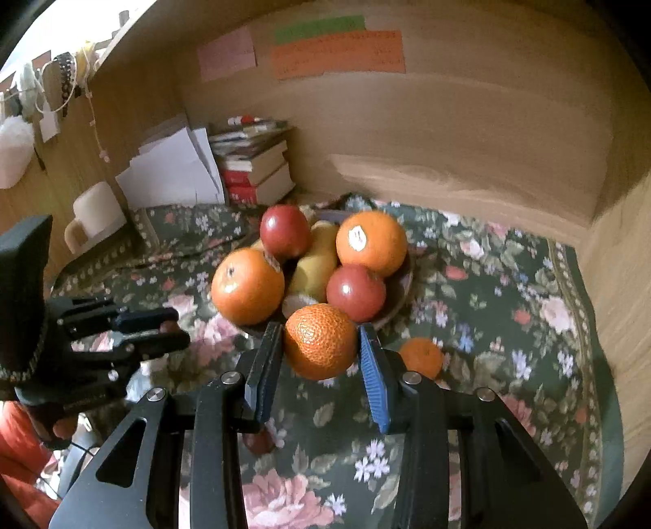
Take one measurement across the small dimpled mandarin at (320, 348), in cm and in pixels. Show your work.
Real span ≈ 3.6 cm
Endpoints: (320, 303), (320, 379)
Span in pixels = 379 − 303 = 76 px
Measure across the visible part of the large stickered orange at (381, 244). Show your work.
Real span ≈ 6.4 cm
Endpoints: (339, 230), (406, 252)
Span in pixels = √((406 − 339)² + (252 − 230)²) = 71 px
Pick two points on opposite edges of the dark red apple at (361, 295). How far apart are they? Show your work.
Real span ≈ 4.5 cm
Endpoints: (332, 274), (380, 309)
Span in pixels = √((380 − 332)² + (309 − 274)²) = 59 px
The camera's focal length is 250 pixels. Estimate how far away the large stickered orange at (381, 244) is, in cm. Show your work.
Distance from the camera = focal length × real span ÷ span in pixels = 250 × 6.4 ÷ 71 = 22.5 cm
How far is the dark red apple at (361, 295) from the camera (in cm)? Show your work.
Distance from the camera = focal length × real span ÷ span in pixels = 250 × 4.5 ÷ 59 = 19.1 cm
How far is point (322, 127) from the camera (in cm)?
34.6
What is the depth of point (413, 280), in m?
0.237
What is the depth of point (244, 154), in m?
0.320
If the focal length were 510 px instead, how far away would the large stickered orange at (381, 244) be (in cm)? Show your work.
Distance from the camera = focal length × real span ÷ span in pixels = 510 × 6.4 ÷ 71 = 46.0 cm
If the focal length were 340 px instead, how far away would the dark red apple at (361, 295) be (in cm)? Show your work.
Distance from the camera = focal length × real span ÷ span in pixels = 340 × 4.5 ÷ 59 = 25.9 cm
